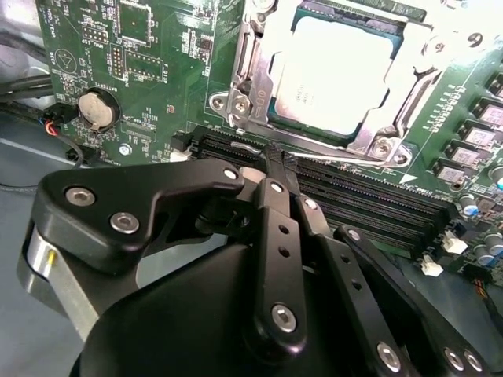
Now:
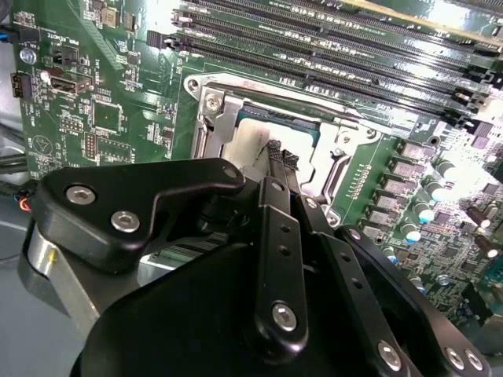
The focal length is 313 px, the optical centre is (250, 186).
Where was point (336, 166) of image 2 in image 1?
[418, 87]
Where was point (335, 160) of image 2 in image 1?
[418, 78]
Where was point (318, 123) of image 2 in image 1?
[402, 25]
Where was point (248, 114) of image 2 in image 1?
[309, 12]
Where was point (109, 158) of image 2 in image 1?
[139, 76]
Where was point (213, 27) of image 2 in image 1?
out of view
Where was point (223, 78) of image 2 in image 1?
out of view
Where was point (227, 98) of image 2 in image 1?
out of view
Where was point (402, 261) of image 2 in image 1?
[482, 213]
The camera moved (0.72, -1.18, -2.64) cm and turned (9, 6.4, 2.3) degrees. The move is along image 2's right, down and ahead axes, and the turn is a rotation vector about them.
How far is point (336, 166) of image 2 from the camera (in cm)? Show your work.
Same point in image 1: (418, 87)
Lens distortion: small
With the camera's turn undone = (418, 87) rotated by (-9, -6.4, -2.3) degrees = (368, 137)
Disparity in x = 368 − 336 = 32 px
Pixels from centre = 368 − 250 = 118 px
Depth = (focal length × move right − pixels from centre × move ahead) / disparity = (313 × 0.72 − 118 × (-2.64)) / 32 = (225.36 − (-311.52)) / 32 = 536.88 / 32 = 16.8 cm
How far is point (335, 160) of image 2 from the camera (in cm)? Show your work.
Same point in image 1: (418, 78)
Lens distortion: small
With the camera's turn undone = (418, 78) rotated by (-9, -6.4, -2.3) degrees = (367, 129)
Disparity in x = 367 − 335 = 32 px
Pixels from centre = 367 − 250 = 117 px
Depth = (focal length × move right − pixels from centre × move ahead) / disparity = (313 × 0.72 − 117 × (-2.64)) / 32 = (225.36 − (-308.88)) / 32 = 534.24 / 32 = 16.7 cm
